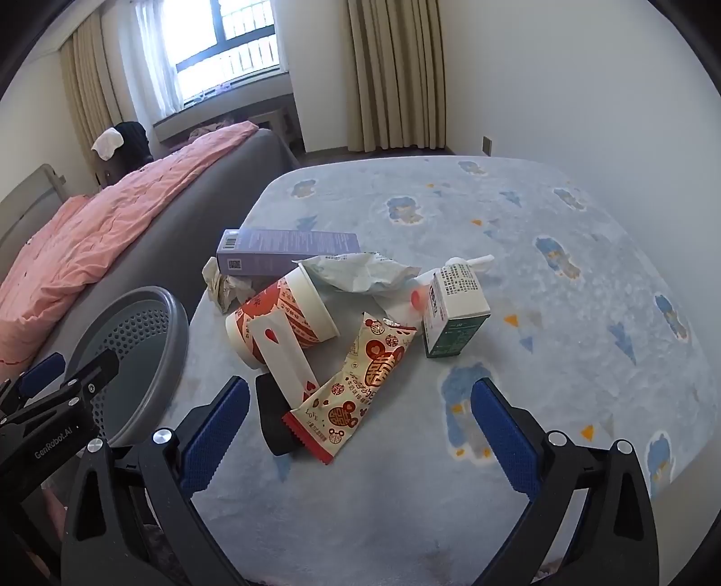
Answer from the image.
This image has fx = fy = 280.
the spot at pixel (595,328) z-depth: 21 centimetres
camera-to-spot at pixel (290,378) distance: 19 centimetres
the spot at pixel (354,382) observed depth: 19 centimetres
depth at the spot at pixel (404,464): 17 centimetres
